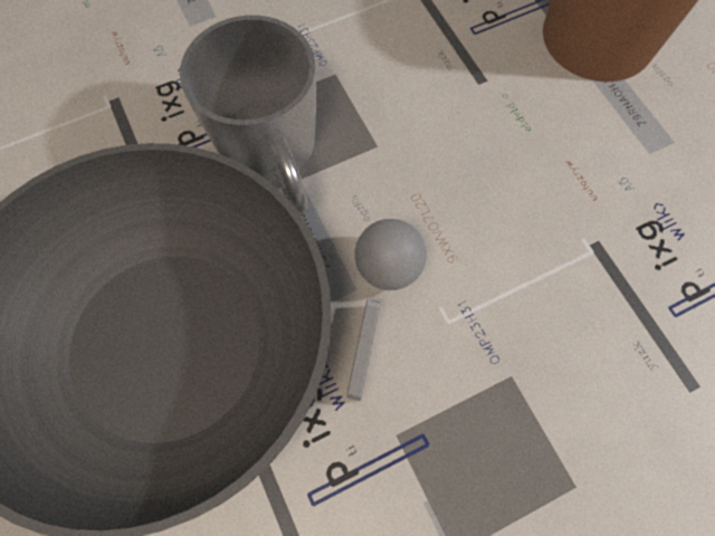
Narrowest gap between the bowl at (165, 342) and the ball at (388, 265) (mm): 29 millimetres
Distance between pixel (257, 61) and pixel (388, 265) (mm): 162 millimetres
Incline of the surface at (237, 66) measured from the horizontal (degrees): 85 deg
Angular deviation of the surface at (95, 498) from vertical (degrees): 37 deg
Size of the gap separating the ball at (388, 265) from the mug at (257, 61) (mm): 35 millimetres
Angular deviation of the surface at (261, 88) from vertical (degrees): 6 deg
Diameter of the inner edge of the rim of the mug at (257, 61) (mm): 70 millimetres
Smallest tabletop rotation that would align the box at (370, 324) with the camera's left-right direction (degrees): 78 deg
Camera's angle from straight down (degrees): 21 deg
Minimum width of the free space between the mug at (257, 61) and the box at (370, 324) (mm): 63 millimetres
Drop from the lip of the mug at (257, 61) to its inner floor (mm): 69 millimetres
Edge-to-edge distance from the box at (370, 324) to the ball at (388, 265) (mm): 7 millimetres
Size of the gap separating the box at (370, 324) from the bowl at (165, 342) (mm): 27 millimetres
